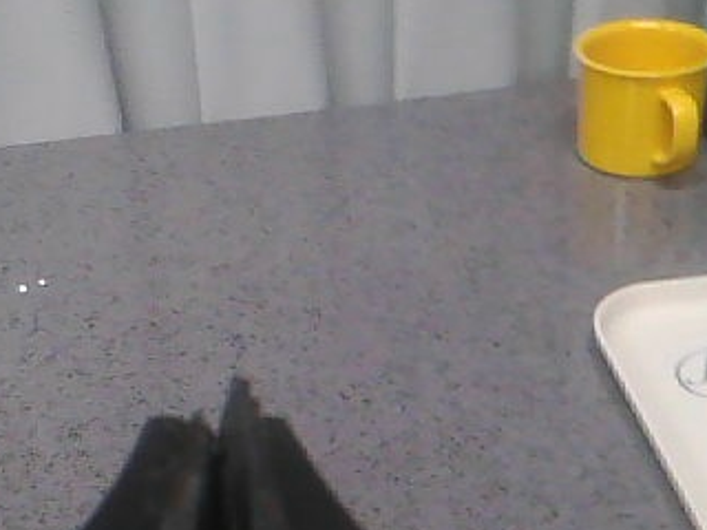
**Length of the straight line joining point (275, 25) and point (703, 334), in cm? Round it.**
Approx. 35 centimeters

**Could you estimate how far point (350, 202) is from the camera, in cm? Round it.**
Approx. 65 centimeters

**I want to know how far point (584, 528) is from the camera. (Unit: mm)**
Approx. 432 millimeters

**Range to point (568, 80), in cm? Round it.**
Approx. 77 centimeters

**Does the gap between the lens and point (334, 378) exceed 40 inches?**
Nope

